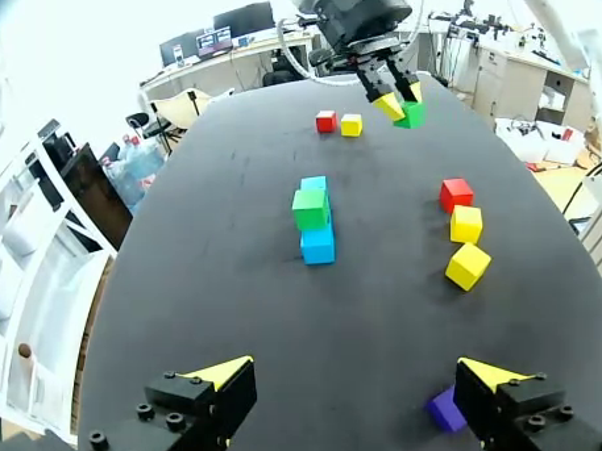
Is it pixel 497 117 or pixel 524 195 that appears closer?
pixel 524 195

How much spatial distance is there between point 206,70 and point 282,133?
2975mm

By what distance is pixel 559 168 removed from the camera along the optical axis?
143.6 centimetres

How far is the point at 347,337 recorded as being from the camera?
0.23 m

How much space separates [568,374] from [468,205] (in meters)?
0.23

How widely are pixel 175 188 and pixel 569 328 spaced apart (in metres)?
0.61

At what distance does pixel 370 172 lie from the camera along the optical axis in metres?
0.38

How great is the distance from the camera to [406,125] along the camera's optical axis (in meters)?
0.31

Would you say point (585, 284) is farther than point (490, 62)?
No

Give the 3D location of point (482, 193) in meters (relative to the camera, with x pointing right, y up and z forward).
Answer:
(0.243, 0.051, 0.318)

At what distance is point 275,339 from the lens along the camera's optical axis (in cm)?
24.0

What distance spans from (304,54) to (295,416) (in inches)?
100.98

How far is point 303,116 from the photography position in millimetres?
564

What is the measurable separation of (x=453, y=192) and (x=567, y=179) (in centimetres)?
209.8

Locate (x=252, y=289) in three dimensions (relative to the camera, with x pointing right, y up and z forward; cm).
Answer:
(-5.3, -6.6, 28.4)

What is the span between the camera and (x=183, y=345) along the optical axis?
0.25m

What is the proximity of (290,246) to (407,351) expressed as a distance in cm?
17.1

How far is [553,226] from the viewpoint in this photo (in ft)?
0.84

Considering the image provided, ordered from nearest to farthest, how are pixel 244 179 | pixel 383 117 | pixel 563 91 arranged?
pixel 244 179 → pixel 383 117 → pixel 563 91

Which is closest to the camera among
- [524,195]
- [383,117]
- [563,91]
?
[524,195]

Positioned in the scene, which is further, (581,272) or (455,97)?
(455,97)

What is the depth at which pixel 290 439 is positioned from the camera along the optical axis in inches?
6.83

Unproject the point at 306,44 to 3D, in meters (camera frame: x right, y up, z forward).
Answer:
(-0.035, 1.546, 1.994)
